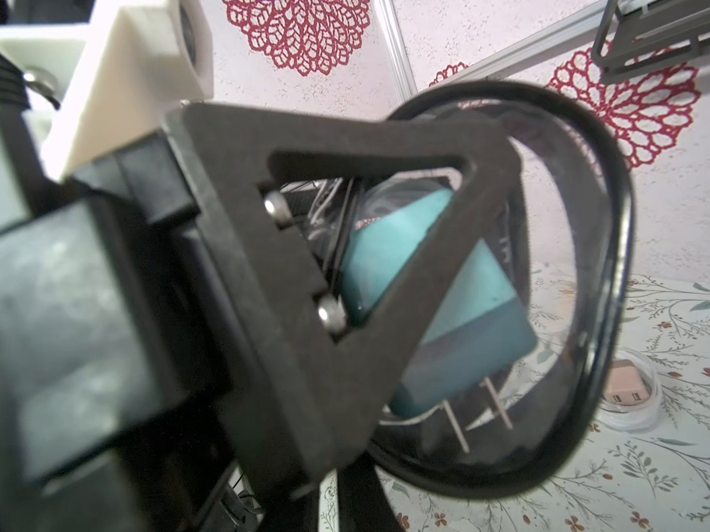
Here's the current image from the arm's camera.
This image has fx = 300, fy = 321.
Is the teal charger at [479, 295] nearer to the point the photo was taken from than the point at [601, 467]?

Yes

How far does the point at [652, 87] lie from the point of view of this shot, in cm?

It's 48.4 cm away.

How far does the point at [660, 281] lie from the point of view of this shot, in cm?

The depth is 56.0 cm.

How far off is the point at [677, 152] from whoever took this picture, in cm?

The camera is 50.0 cm from the point at [677, 152].

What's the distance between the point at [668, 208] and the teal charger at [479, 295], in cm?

It's about 68.2 cm.

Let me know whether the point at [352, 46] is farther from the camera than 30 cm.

Yes

